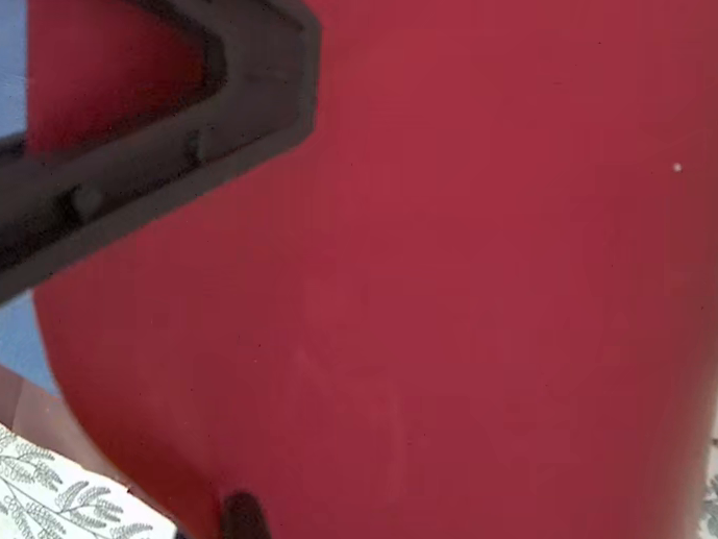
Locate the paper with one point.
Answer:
[427,72]

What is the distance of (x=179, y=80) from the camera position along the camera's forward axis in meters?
0.081

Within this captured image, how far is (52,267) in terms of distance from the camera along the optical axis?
61 mm

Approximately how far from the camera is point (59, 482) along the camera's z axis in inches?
9.77

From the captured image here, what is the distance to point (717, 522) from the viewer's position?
190 millimetres

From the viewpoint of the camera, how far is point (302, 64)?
0.279ft
